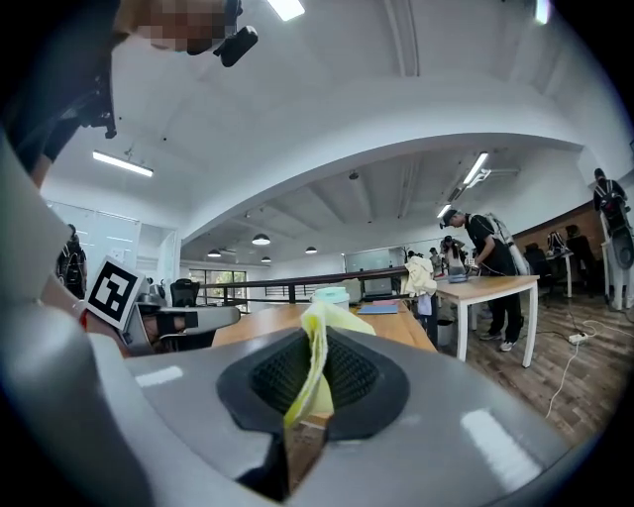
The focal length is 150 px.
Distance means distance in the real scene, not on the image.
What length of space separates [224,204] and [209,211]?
568 mm

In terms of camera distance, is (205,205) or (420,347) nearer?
(420,347)

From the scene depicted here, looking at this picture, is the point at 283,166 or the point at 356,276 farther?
the point at 283,166

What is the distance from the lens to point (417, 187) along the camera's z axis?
3.764 m

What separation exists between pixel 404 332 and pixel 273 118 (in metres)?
3.008

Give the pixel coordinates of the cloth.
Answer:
[315, 371]

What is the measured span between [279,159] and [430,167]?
3605 mm

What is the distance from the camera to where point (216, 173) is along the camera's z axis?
103.54 inches

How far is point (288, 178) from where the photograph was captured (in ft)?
5.281

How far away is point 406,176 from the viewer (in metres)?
3.302

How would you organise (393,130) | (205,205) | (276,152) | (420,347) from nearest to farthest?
1. (420,347)
2. (393,130)
3. (276,152)
4. (205,205)

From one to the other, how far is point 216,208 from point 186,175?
1.671m

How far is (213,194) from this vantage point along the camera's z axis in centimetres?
252.7

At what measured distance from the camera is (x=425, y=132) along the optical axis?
993mm

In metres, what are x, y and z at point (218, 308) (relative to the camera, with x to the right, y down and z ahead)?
(-0.105, 0.058, 0.139)

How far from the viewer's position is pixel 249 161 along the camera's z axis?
211.5 centimetres

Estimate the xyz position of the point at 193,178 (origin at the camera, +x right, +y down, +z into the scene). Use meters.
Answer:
(-2.989, -1.843, 2.806)

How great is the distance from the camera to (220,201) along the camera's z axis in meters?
2.306
